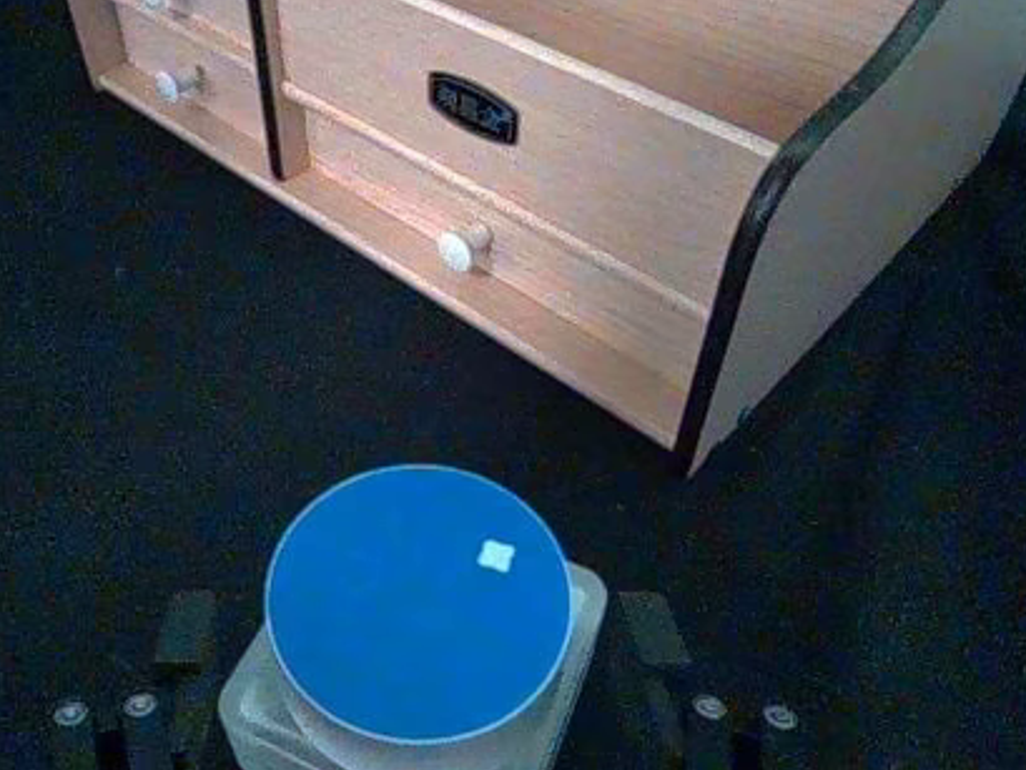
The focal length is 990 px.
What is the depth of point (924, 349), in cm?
27.6
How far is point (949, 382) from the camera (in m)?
0.267
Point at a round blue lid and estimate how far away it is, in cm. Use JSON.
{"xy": [417, 588], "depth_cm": 16.8}
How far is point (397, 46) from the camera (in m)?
0.265
